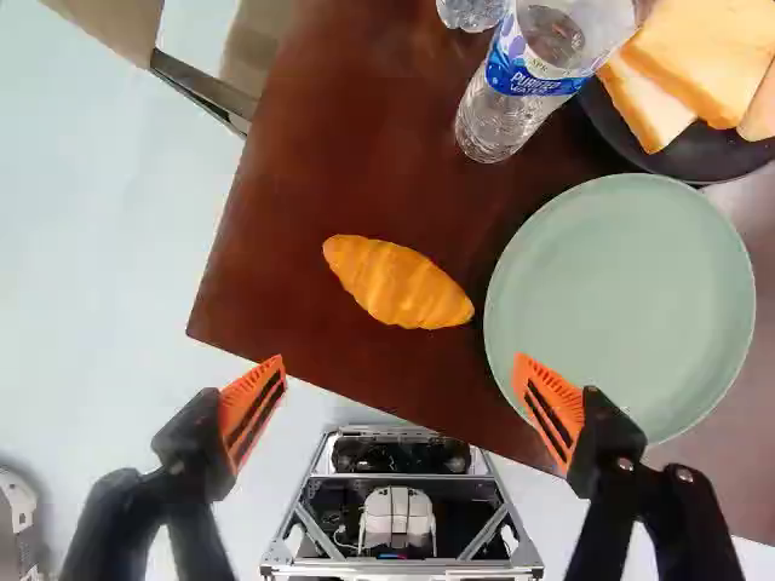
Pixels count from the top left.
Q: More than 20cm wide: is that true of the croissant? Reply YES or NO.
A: NO.
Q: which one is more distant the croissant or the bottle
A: The croissant.
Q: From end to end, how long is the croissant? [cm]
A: 13.9cm.
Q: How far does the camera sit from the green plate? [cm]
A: 27.8cm.
